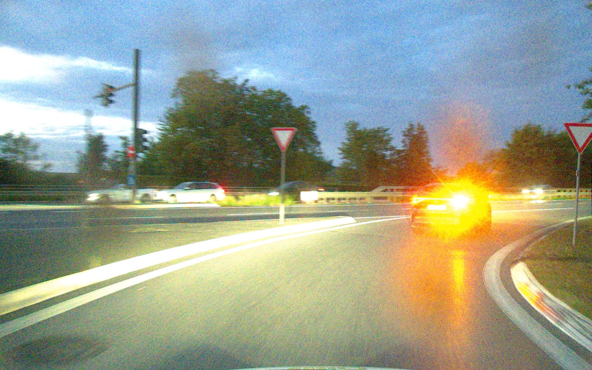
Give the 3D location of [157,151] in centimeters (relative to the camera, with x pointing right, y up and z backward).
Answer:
(-1381, 281, -4803)

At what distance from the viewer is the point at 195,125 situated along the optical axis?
48.5 meters

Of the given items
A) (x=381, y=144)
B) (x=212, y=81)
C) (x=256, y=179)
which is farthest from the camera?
(x=381, y=144)

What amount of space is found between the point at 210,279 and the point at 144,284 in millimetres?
1034

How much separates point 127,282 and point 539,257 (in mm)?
8399

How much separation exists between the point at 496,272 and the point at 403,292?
293 cm

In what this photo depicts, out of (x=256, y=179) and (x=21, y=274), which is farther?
(x=256, y=179)

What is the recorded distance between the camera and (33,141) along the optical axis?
50.0 m

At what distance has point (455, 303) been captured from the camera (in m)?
6.72

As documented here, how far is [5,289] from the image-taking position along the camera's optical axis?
20.2 feet

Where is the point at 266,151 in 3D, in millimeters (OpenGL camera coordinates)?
(-3944, 3254, -56591)

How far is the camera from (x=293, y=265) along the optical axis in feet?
30.7

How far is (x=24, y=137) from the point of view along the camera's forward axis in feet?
158

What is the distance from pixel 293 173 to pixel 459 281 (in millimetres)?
52011

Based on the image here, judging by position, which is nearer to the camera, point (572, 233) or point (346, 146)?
point (572, 233)

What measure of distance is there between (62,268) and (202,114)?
144 feet

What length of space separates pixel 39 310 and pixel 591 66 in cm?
2173

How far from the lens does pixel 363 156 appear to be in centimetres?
7558

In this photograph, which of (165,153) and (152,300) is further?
(165,153)

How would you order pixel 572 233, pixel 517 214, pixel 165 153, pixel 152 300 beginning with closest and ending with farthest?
pixel 152 300 < pixel 572 233 < pixel 517 214 < pixel 165 153

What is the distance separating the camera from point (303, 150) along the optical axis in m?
58.5

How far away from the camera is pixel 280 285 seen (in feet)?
24.6

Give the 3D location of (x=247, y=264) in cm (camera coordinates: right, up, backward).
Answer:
(-101, -147, -936)
